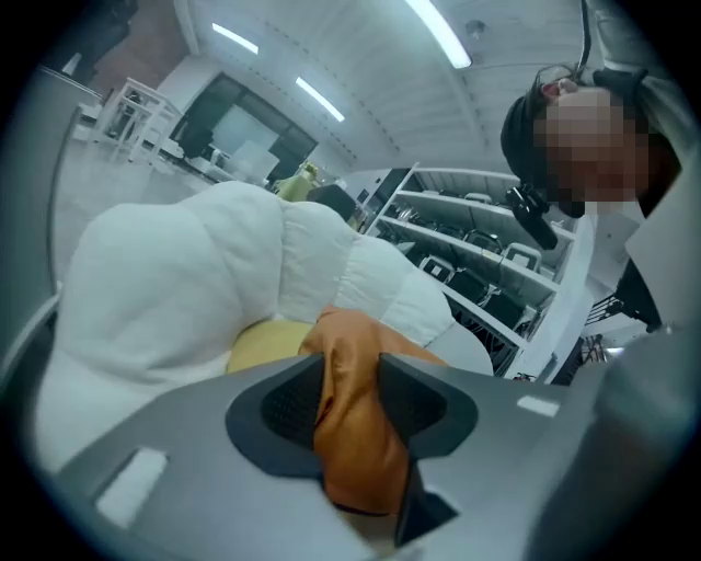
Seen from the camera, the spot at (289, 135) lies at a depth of 3.326 meters.
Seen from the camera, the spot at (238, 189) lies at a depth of 0.255 meters.
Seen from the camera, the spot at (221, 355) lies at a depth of 0.160 meters.
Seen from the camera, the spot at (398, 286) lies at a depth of 0.511 meters.
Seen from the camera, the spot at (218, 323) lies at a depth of 0.168 meters.
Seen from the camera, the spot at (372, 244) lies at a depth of 0.520 meters.
